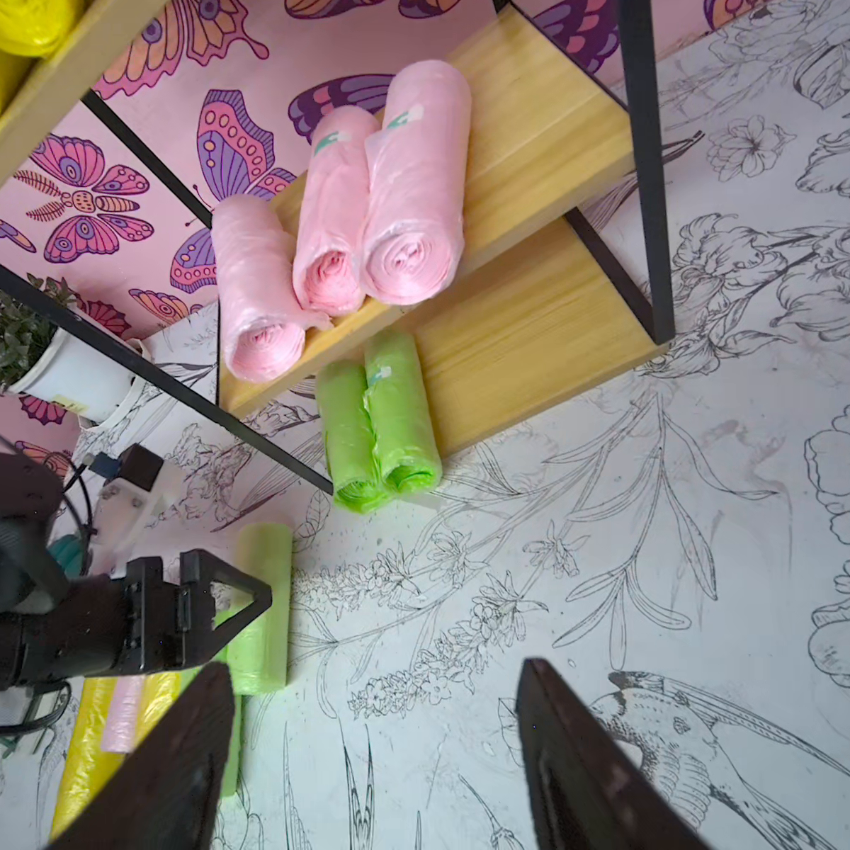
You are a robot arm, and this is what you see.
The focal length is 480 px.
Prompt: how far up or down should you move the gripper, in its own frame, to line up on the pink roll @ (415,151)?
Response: 92 mm up

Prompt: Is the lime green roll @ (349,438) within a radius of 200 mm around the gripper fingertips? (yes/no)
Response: no

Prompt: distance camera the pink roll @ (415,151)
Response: 252 mm

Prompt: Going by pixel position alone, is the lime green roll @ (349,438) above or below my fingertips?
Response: above

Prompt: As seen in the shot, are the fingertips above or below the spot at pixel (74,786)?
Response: above

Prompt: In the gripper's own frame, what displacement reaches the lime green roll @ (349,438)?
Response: 22 mm to the left, then 110 mm down, then 296 mm forward

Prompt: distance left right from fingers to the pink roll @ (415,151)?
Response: 21 mm to the right

